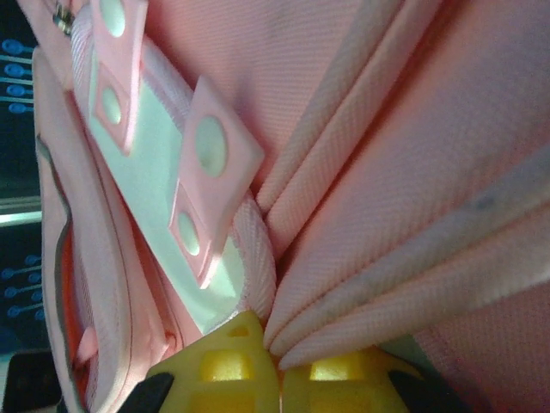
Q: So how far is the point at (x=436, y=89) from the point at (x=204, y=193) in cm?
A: 5.8
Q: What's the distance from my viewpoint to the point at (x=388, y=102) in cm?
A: 6.1
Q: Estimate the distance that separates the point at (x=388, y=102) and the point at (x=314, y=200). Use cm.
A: 2.4
